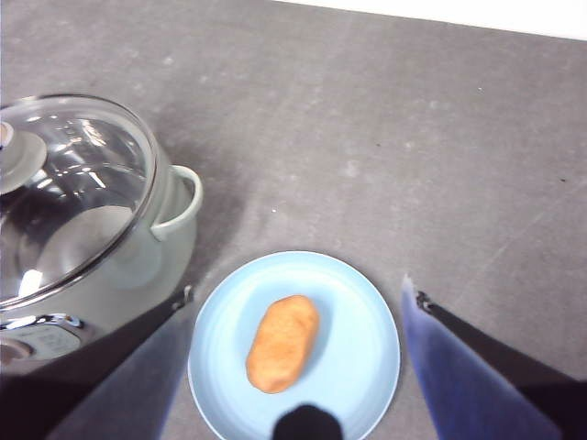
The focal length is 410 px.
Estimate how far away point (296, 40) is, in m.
0.668
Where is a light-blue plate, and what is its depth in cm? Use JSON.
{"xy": [358, 367], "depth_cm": 39.5}
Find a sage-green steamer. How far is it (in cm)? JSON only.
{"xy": [163, 241], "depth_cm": 37.9}
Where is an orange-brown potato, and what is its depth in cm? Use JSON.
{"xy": [282, 341], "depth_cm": 35.9}
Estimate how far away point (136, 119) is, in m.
0.402
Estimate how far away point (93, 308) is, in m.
0.346
